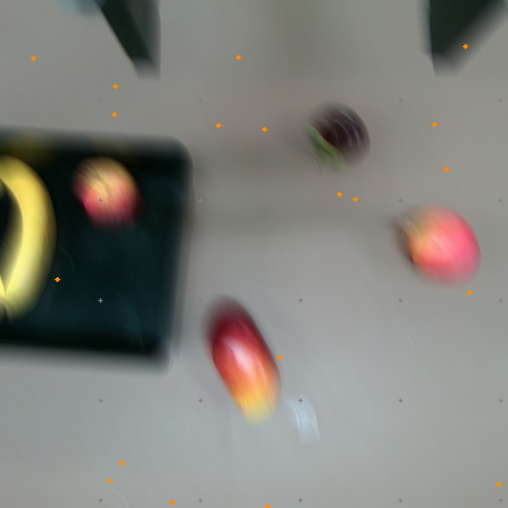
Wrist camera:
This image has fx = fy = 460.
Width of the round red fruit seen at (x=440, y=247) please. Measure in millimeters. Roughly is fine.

79

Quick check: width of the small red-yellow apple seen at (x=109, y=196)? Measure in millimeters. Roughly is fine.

72

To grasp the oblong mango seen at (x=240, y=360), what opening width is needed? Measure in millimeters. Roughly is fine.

62

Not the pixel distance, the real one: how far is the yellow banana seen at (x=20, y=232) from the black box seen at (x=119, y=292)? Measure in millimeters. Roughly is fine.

140

